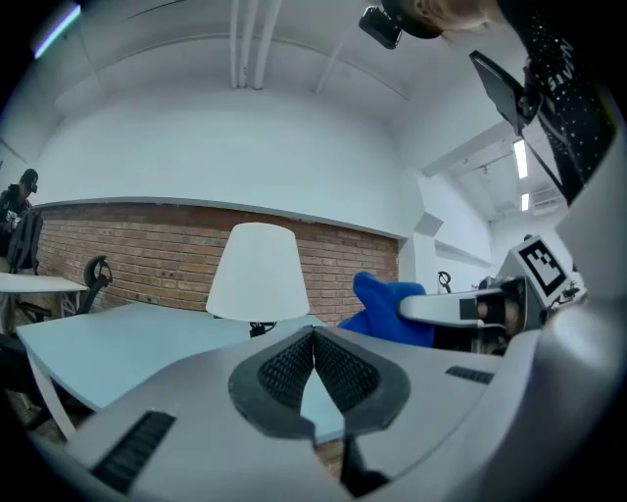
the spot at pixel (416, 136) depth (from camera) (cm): 126
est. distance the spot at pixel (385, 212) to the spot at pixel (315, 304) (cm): 101
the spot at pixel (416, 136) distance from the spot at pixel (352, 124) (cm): 78
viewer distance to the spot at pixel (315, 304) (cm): 105
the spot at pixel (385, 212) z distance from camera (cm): 126
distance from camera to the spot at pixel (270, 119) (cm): 101
